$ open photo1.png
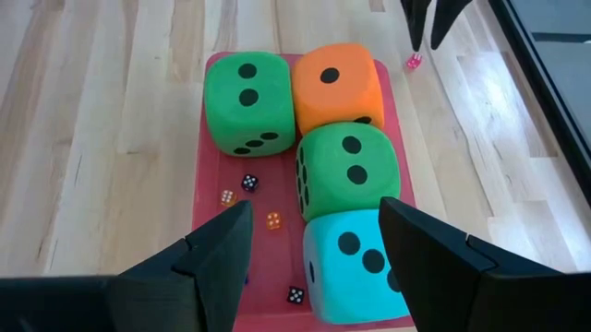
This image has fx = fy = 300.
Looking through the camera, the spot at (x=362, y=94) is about 0.26 meters away.
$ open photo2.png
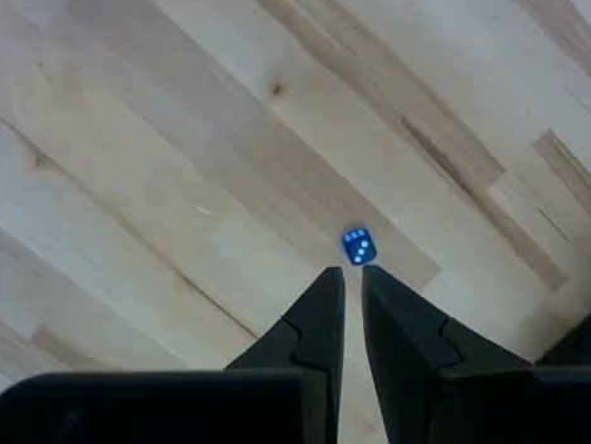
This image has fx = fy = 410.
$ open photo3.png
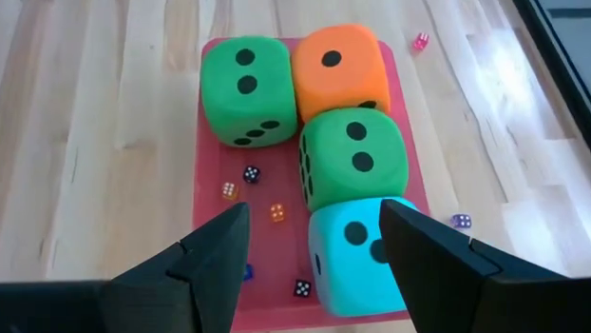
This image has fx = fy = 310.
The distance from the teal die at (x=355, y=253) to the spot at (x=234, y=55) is 0.19 meters.
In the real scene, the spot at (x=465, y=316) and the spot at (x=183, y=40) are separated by 0.40 meters, point to point.
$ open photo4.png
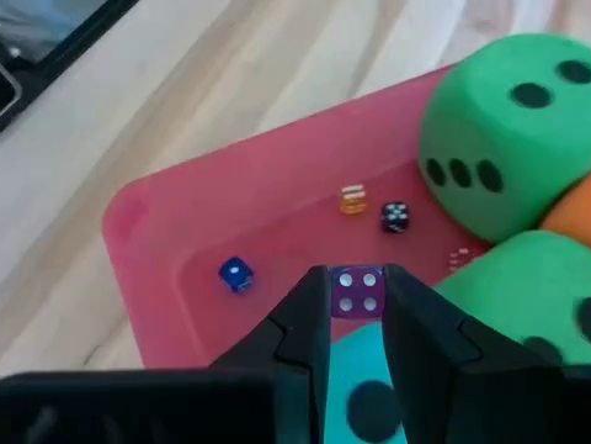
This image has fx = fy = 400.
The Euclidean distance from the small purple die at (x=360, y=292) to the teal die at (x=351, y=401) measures 0.04 meters.
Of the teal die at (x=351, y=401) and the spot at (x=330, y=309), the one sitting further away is the teal die at (x=351, y=401).
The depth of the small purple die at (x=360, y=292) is 0.10 meters.
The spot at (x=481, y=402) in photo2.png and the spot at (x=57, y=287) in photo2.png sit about 0.23 meters from each other.
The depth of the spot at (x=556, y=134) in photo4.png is 0.16 meters.
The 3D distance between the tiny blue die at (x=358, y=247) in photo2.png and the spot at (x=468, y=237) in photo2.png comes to 0.06 meters.
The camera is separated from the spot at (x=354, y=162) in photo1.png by 0.25 meters.
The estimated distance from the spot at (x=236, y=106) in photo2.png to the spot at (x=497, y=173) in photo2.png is 0.13 meters.
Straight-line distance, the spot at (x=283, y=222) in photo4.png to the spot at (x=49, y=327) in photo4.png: 0.13 meters.
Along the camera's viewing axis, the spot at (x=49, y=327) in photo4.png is 0.21 meters out.
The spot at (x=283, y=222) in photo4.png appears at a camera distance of 0.23 meters.
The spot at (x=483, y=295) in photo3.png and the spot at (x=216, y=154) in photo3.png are 0.29 meters apart.
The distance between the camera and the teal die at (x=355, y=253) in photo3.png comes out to 0.22 meters.
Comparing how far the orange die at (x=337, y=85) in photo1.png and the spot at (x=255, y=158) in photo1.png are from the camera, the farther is the spot at (x=255, y=158) in photo1.png.
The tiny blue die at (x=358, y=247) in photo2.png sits 0.21 meters from the camera.
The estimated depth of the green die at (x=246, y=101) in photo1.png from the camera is 0.26 meters.
